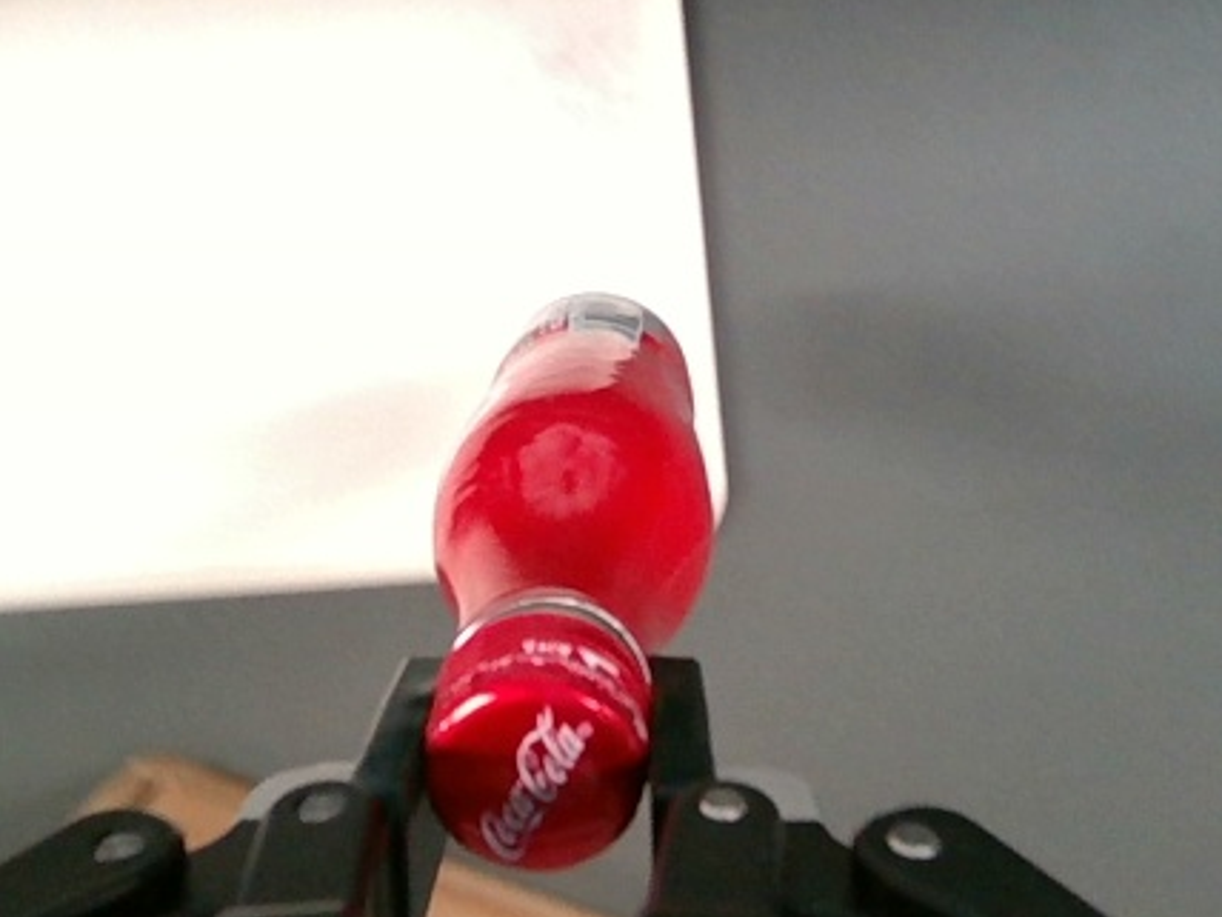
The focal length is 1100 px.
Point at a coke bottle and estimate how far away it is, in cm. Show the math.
Position in the image: (575, 498)
Edges: (438, 575), (701, 586)
Apparent size = sqrt((701 - 438)^2 + (586 - 575)^2) = 263 px
Actual size: about 4.3 cm
Depth = focal length * actual size / apparent size = 1100 * 4.3 / 263 = 18.0 cm
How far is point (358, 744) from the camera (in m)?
0.493
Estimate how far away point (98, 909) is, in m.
0.096
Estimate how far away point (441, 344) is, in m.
0.449
